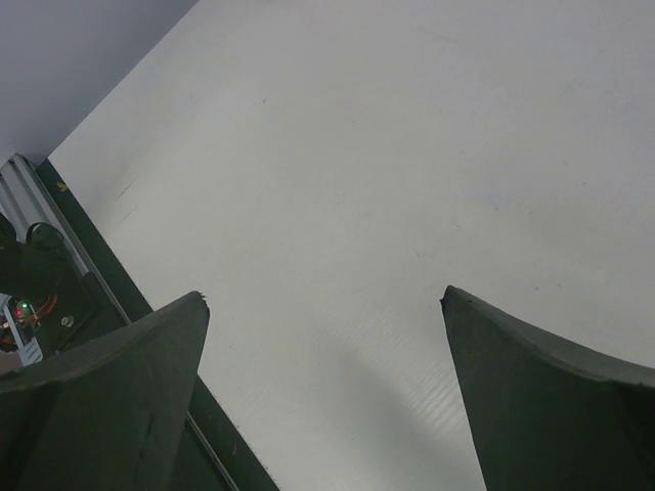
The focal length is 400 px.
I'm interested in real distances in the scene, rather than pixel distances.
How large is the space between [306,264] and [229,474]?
0.645ft

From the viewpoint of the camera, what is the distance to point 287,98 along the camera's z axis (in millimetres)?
497

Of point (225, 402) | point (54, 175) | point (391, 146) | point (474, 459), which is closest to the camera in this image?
point (474, 459)

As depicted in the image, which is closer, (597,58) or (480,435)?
(480,435)

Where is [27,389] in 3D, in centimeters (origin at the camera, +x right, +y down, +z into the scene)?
(-4.8, 2.2, 6.3)

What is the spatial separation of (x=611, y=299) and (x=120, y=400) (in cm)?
32.5

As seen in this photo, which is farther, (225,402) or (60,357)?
(225,402)

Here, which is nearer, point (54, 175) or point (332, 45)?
point (332, 45)

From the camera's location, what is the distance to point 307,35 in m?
0.531

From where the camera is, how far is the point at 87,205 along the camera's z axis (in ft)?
1.839

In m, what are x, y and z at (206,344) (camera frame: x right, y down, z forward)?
(-0.123, 0.094, 0.400)

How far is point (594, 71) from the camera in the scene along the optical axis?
365 millimetres

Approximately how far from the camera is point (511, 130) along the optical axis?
0.371 m

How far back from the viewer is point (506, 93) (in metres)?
0.389

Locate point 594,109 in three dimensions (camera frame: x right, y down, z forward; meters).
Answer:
(0.236, -0.125, 0.351)

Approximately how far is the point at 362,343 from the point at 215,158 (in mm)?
304

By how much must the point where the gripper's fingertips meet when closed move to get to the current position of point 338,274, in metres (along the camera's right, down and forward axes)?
(0.010, 0.005, 0.228)

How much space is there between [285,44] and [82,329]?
44.4 cm

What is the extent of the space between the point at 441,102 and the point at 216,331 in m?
0.329

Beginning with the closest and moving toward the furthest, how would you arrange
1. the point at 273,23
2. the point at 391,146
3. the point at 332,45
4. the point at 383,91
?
the point at 391,146 → the point at 383,91 → the point at 332,45 → the point at 273,23

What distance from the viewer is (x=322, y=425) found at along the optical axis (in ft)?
1.078

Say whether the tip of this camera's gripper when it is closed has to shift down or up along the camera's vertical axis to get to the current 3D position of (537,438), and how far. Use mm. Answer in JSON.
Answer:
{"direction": "down", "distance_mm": 22}

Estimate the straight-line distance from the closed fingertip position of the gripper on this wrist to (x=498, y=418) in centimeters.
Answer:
7.0

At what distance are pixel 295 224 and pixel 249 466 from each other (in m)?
0.229

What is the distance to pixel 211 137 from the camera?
1.706 ft

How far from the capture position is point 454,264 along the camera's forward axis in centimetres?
34.2

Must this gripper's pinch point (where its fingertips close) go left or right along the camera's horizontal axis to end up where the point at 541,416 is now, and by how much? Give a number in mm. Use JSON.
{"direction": "right", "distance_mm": 46}
